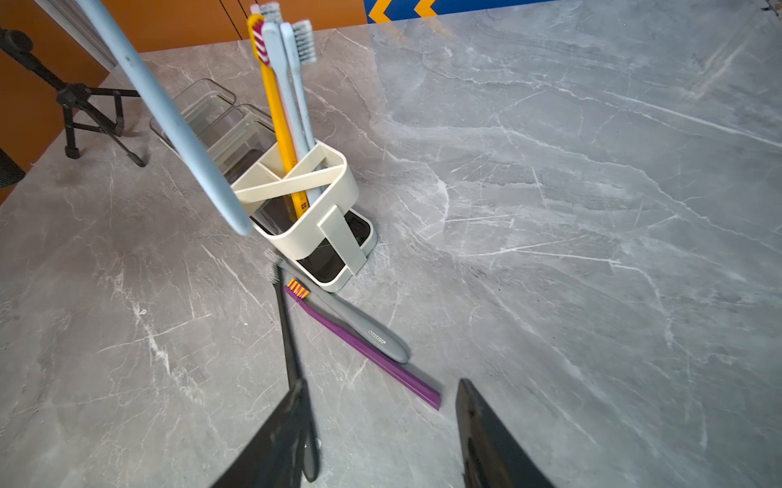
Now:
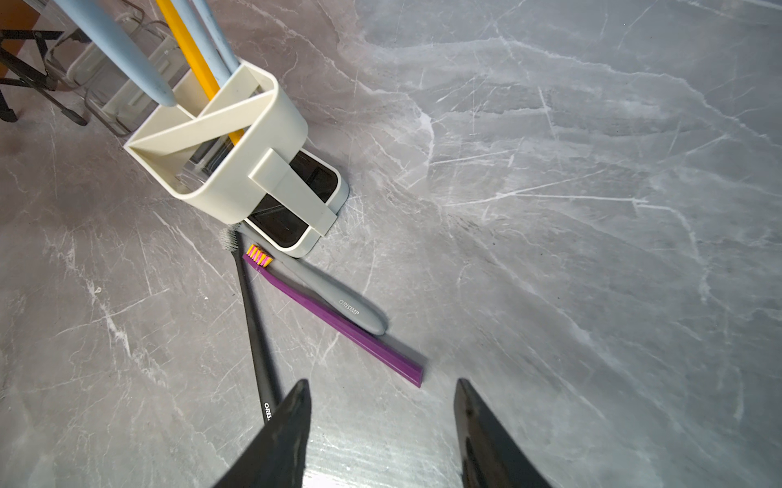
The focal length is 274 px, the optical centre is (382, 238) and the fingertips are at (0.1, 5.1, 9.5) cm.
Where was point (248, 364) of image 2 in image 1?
[282, 385]
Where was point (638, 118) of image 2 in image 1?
[610, 197]
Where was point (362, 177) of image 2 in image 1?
[388, 228]
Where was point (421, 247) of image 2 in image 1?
[438, 289]
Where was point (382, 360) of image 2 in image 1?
[406, 385]
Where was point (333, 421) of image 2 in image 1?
[359, 440]
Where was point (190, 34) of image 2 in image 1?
[287, 122]
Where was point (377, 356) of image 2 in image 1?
[401, 381]
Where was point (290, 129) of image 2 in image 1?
[349, 192]
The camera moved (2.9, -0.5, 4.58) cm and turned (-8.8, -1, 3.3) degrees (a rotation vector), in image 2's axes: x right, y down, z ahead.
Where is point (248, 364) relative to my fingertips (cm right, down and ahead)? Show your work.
Match in image 1: (282, 385)
Lens distortion: small
Corrected for the turn = (282, 385) rotated by (8.8, 1, -3.3) degrees = (301, 339)
Parallax in x = 301 − 248 = 53 px
Pixels from centre = 301 − 382 = -81 px
Depth = (focal length × move right − pixels from centre × move ahead) ÷ parallax = (274 × 2.9 − (-81) × 4.58) ÷ 53 = (794.6 − (-370.98)) ÷ 53 = 1165.58 ÷ 53 = 22.0 cm
Right of the camera ≈ -10.8 cm
Down from the camera ≈ 9.5 cm
Offset = (right, down, depth) − fingertips = (-10.8, 9.5, 22.0) − (0.1, 5.1, 9.5) = (-10.9, 4.4, 12.5) cm
Between the fingers? no
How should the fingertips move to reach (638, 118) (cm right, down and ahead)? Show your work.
Match in image 1: (610, 197)
Lens distortion: small, but non-square pixels can throw off triangulation
Depth by eye ≈ 21.2 cm
Right of the camera ≈ 19.8 cm
Down from the camera ≈ -8.6 cm
Offset = (right, down, depth) − fingertips = (19.8, -8.6, 21.2) − (0.1, 5.1, 9.5) = (19.7, -13.7, 11.7) cm
Between the fingers? no
